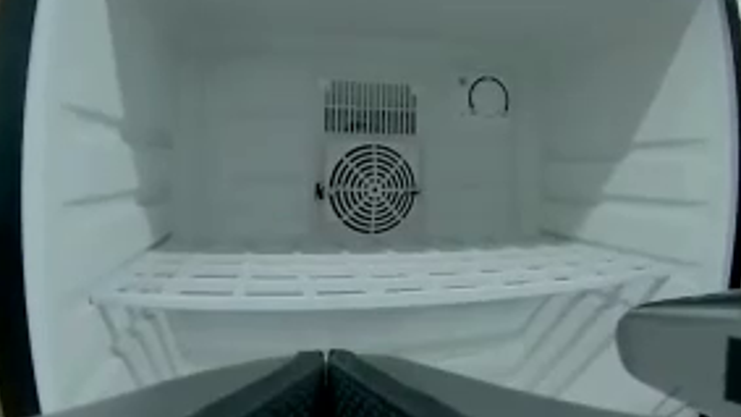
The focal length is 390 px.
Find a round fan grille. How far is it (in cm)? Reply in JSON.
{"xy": [370, 190], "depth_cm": 36.0}
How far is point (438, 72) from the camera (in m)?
0.377
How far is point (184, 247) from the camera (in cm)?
30.3
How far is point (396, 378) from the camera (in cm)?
8.9
